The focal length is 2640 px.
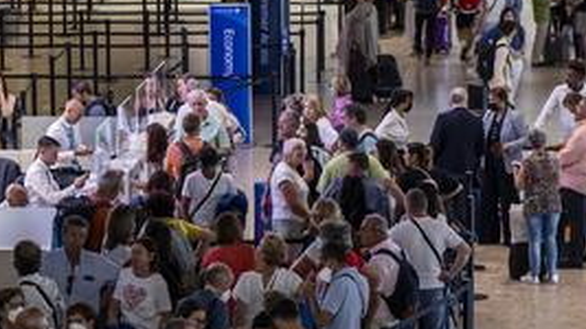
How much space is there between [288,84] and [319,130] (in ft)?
27.0

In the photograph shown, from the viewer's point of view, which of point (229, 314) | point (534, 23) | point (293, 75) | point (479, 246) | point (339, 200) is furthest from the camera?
point (534, 23)

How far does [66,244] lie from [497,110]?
7176 mm

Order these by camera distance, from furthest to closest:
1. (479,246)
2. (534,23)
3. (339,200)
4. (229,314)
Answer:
(534,23) > (479,246) > (339,200) > (229,314)

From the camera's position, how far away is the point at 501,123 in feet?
69.4

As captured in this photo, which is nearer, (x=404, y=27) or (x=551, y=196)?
(x=551, y=196)

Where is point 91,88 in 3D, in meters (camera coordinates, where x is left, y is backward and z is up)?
(1.73, -22.65, 0.65)

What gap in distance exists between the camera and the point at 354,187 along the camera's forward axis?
17.3 metres

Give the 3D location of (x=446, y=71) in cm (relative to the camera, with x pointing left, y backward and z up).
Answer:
(-183, -3156, 111)

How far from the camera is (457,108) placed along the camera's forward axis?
20.7 metres

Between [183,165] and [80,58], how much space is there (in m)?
11.6

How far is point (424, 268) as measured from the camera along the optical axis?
1593cm

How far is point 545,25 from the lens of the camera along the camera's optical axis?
32156 mm

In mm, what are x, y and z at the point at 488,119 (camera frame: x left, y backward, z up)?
(-1576, -21338, 363)

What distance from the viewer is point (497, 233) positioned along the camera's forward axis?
21.3 metres

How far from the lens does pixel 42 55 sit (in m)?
30.3

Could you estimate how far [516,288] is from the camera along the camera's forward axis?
64.1ft

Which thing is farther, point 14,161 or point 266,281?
point 14,161

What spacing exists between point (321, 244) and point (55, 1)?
739 inches

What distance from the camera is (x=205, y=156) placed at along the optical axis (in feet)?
57.2

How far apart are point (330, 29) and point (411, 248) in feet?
56.5

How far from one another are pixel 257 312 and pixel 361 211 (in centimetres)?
315

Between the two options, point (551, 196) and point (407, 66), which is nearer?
point (551, 196)
